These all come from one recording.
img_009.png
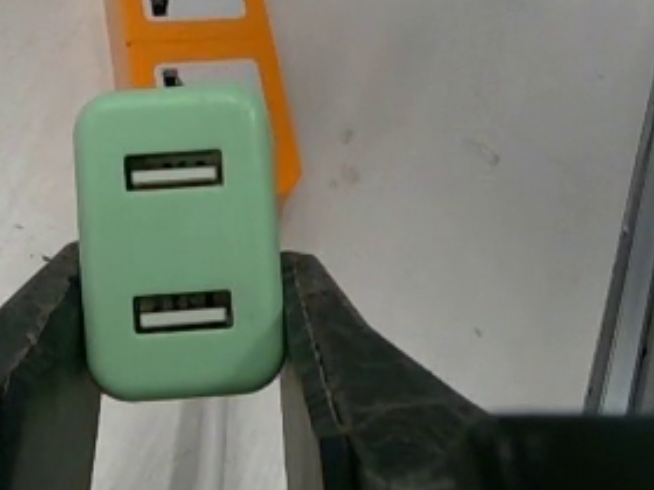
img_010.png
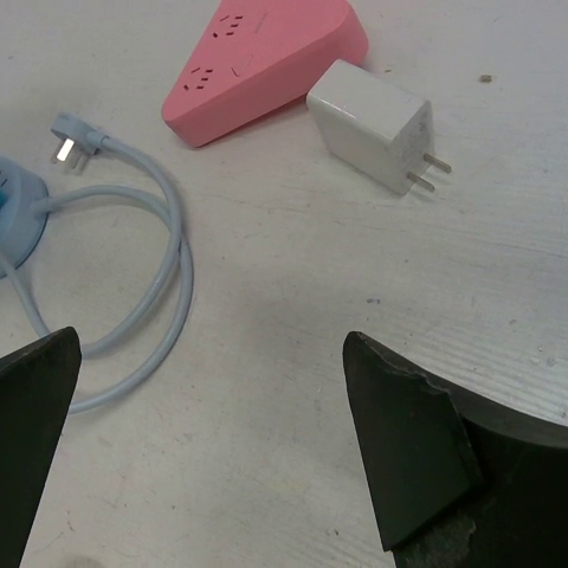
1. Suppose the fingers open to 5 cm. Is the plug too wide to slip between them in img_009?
No.
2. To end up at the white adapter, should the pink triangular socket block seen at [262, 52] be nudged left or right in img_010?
Right.
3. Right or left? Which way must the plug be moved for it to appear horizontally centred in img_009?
Right.
